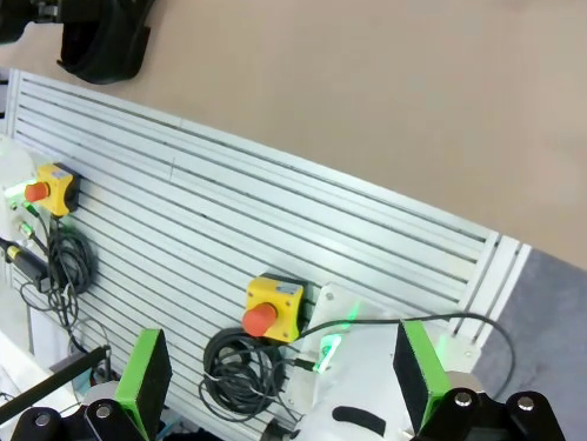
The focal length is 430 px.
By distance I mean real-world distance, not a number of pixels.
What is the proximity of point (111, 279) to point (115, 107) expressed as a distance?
0.337 meters

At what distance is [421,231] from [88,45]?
46.5 centimetres

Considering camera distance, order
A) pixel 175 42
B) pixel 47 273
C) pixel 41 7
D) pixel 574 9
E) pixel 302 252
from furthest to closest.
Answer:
pixel 47 273 > pixel 302 252 > pixel 175 42 > pixel 41 7 > pixel 574 9

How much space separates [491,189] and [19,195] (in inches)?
32.62

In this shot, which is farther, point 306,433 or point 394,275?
point 394,275

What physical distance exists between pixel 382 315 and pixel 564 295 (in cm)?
90.6

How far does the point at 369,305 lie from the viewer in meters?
0.584

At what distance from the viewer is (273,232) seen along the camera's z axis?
61.9 centimetres

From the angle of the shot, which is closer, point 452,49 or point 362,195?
point 452,49

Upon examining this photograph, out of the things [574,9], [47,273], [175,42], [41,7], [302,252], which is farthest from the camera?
[47,273]

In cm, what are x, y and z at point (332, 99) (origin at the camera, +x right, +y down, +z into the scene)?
(3.8, -11.7, 40.2)

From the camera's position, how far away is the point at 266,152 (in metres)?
0.591

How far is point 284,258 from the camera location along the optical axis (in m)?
0.622

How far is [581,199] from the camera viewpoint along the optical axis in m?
0.332

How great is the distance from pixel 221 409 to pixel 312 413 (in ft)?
1.301

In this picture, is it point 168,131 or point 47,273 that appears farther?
point 47,273

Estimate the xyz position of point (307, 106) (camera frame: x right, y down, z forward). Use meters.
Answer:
(0.014, -0.113, 0.413)

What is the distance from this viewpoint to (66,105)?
28.76 inches

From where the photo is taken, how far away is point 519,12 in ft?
1.025

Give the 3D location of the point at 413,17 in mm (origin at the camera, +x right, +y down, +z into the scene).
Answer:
(112, -186, 351)

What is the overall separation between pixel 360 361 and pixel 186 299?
1.135 ft

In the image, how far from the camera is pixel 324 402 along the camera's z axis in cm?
44.3

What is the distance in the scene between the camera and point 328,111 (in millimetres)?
406
